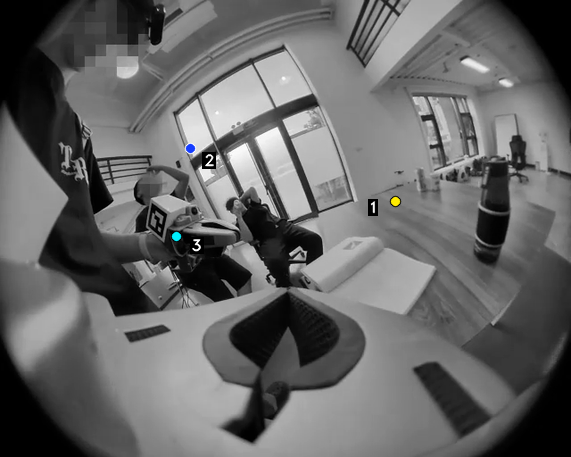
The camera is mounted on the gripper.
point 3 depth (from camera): 21 centimetres
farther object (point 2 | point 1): point 2
